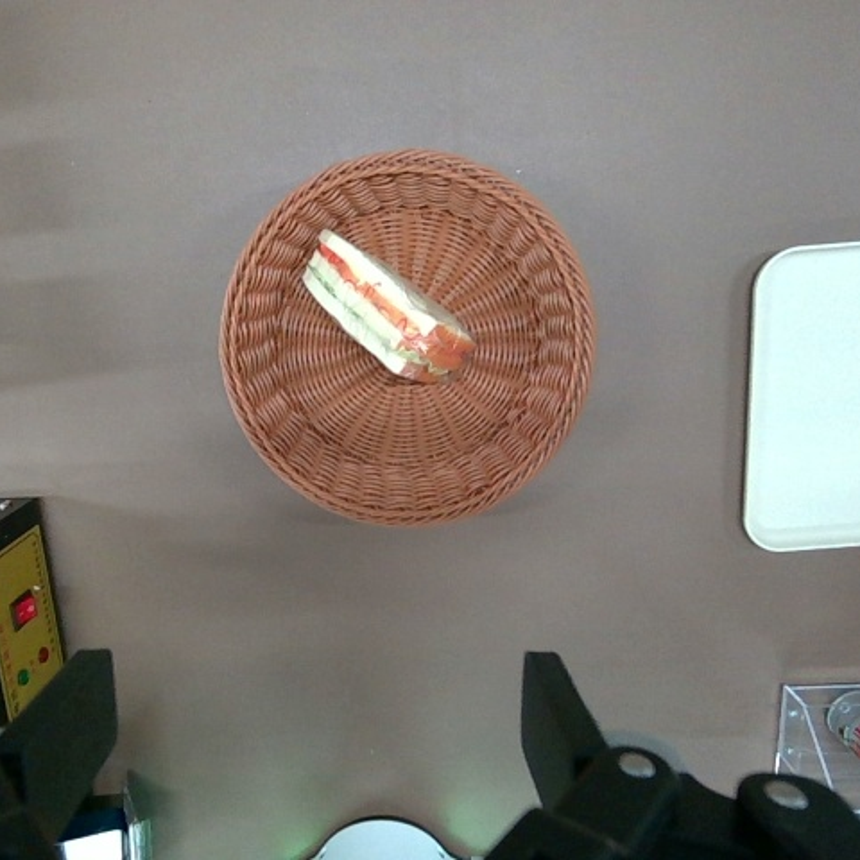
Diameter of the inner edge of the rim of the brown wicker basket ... 10.7 in
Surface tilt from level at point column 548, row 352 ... 58°
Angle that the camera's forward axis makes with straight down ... 13°
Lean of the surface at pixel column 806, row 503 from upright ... 89°
